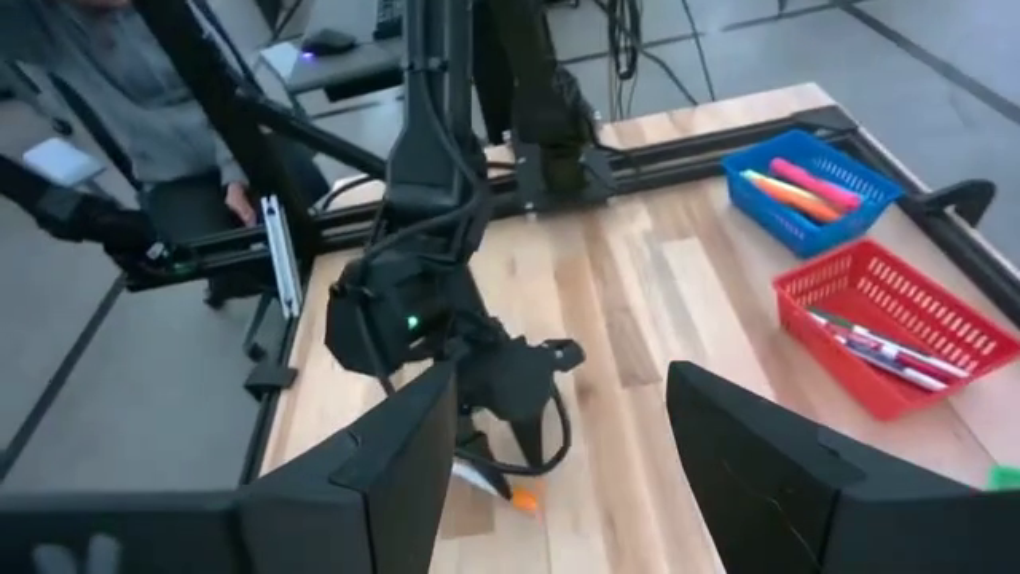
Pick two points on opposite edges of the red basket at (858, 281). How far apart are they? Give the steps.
Physical size: about 12.0 cm
Edge pixels: (837, 380), (931, 280)
Apparent size = sqrt((931 - 837)^2 + (380 - 280)^2) = 137 px
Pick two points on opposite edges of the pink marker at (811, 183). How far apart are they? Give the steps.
Physical size: about 11.4 cm
Edge pixels: (770, 163), (857, 206)
Apparent size = sqrt((857 - 770)^2 + (206 - 163)^2) = 97 px
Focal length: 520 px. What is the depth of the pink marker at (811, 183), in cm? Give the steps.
Distance = focal length * physical size / apparent size = 520 * 11.4 / 97 = 61.1 cm
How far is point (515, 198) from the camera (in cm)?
69.5
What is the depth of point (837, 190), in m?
0.56
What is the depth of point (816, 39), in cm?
254.8
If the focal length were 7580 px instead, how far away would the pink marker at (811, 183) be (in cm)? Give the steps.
Distance = focal length * physical size / apparent size = 7580 * 11.4 / 97 = 890.8 cm
